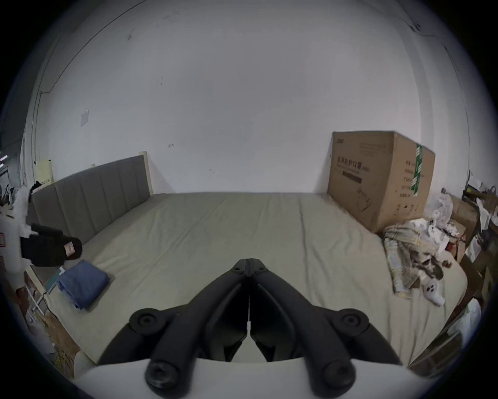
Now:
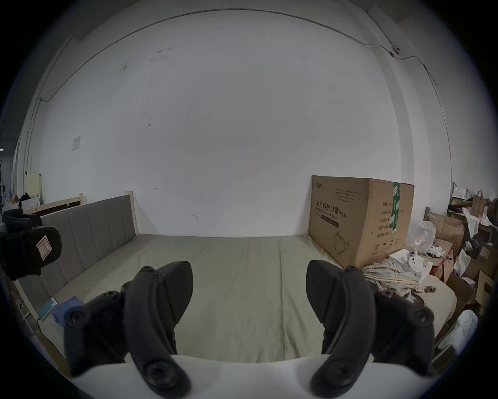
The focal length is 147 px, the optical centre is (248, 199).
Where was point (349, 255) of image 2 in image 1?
[371, 212]
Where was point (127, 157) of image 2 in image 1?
[140, 119]
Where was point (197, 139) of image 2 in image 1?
[213, 93]
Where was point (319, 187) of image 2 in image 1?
[341, 142]
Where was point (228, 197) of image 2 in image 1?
[246, 149]
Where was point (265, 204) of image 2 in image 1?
[285, 158]
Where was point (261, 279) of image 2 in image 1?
[283, 229]
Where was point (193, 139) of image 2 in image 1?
[209, 94]
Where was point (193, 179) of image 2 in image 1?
[209, 133]
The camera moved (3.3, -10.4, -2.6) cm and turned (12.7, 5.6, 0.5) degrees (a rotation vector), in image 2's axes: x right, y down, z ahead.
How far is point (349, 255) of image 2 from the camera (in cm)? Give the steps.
Match in image 1: (371, 212)
Lens distortion: too large to triangulate
Depth ≈ 62.8 cm
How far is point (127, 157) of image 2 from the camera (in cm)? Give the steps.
Match in image 1: (140, 119)
Lens distortion: too large to triangulate
Depth ≈ 96.6 cm
